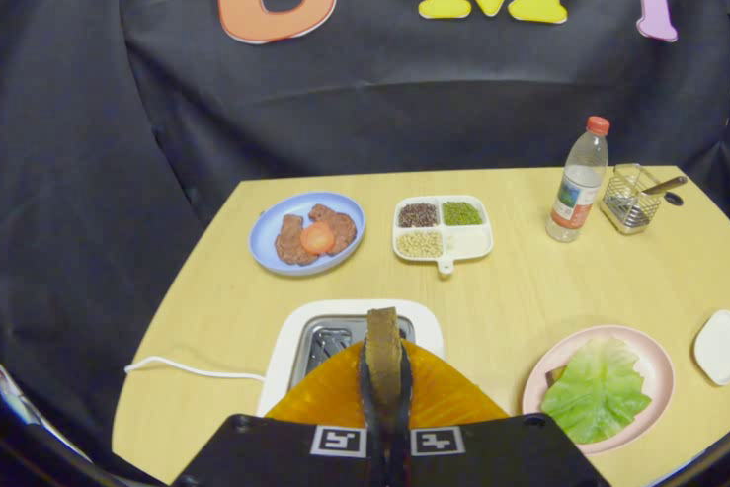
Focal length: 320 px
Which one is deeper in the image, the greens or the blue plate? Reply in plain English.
That would be the blue plate.
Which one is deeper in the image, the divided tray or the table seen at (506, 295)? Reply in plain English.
That would be the divided tray.
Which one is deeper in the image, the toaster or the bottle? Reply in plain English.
That would be the bottle.
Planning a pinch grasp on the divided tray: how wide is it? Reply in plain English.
I'd put it at 162 mm.
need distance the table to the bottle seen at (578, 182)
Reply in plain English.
Roughly 215 mm in a straight line.
